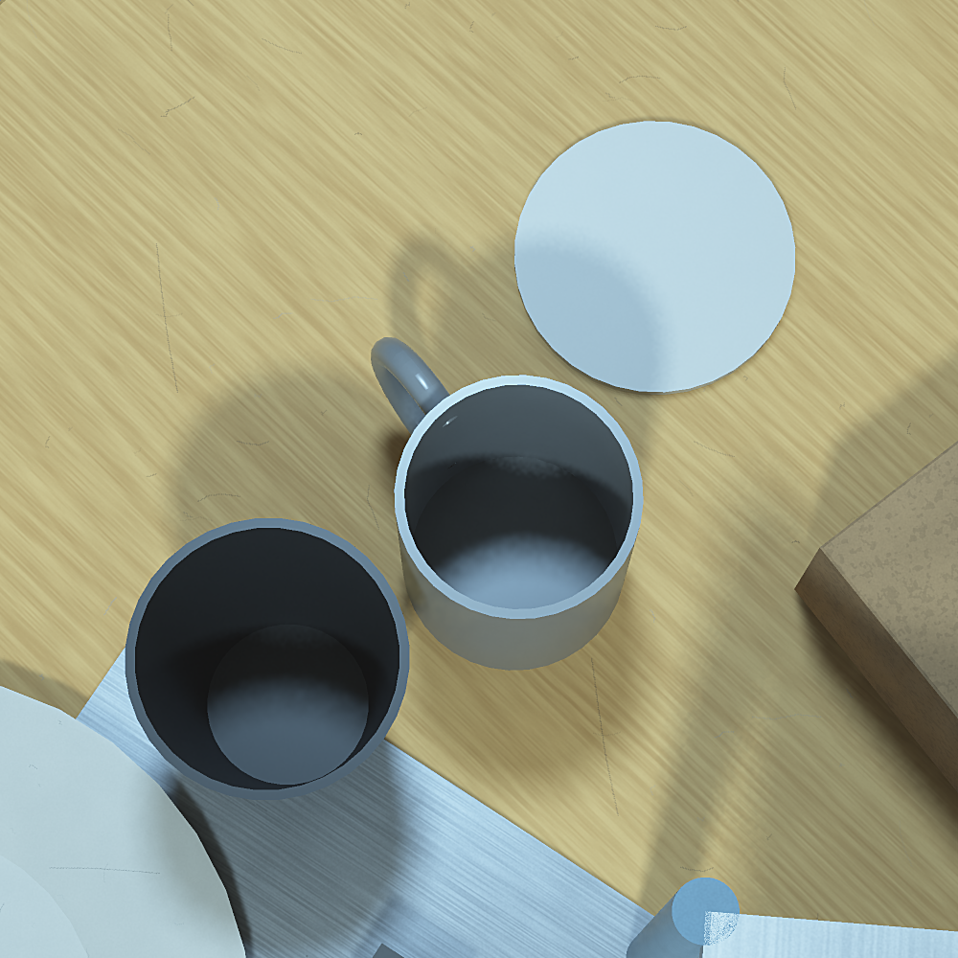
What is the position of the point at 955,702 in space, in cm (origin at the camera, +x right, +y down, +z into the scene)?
(14.7, 6.9, 93.9)

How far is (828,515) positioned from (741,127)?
0.140 m

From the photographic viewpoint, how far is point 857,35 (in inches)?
41.95

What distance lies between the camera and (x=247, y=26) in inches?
41.96

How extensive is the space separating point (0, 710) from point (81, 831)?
4.8cm

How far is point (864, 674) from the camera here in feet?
3.335

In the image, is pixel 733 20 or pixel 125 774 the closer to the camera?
pixel 125 774

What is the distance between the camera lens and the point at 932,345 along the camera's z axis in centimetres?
104.3

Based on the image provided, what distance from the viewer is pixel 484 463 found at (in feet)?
3.379

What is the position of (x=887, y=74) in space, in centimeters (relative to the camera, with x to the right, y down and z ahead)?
(14.3, -14.1, 106.3)

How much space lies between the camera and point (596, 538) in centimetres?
102.5

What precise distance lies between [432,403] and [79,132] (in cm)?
19.5

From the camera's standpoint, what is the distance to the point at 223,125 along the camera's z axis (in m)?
1.058

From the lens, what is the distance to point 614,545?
102.4 cm

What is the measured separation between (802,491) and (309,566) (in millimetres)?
184

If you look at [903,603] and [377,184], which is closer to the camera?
[903,603]
